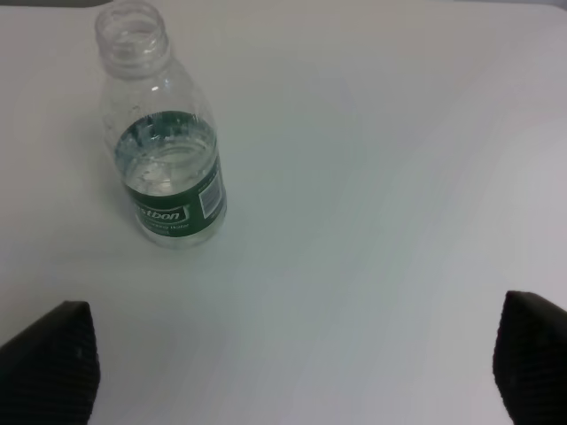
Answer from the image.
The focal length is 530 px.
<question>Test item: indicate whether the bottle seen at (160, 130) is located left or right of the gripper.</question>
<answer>Left</answer>
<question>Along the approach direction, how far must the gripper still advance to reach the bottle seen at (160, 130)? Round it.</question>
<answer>About 0.16 metres</answer>
